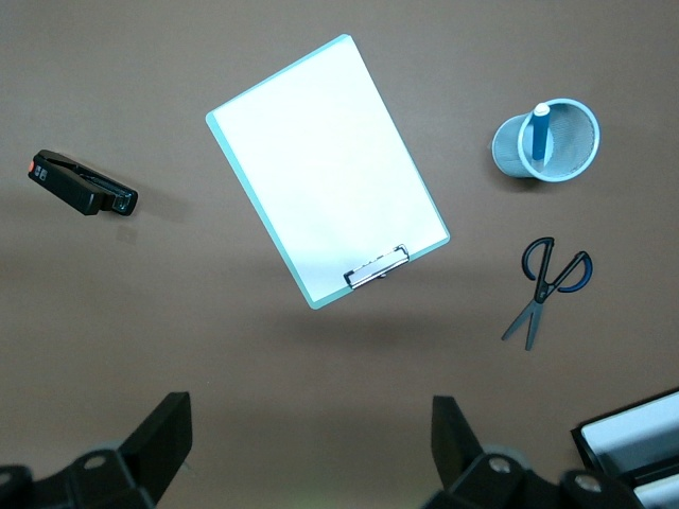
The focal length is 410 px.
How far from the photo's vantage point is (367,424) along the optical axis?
0.62m

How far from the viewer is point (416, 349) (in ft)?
1.96

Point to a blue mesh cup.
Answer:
(552,139)

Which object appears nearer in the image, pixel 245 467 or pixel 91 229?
pixel 91 229

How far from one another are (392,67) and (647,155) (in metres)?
0.36

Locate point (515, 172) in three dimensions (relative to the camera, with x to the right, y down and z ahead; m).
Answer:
(0.219, -0.107, 0.519)

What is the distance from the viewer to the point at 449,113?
1.787 ft

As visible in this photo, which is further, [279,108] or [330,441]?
[330,441]

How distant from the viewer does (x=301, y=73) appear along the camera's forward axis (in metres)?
0.54

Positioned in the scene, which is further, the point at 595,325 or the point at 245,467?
the point at 245,467

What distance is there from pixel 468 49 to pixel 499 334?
1.285 ft

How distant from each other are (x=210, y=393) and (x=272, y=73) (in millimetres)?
473

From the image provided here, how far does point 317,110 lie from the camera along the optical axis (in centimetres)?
55.0

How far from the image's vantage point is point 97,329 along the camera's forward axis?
0.61 meters

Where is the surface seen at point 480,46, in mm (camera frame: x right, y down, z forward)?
(179, -273, 529)

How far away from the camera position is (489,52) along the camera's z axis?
1.740 ft

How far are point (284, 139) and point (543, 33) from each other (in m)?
0.36

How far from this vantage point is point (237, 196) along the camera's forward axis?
57.4 cm
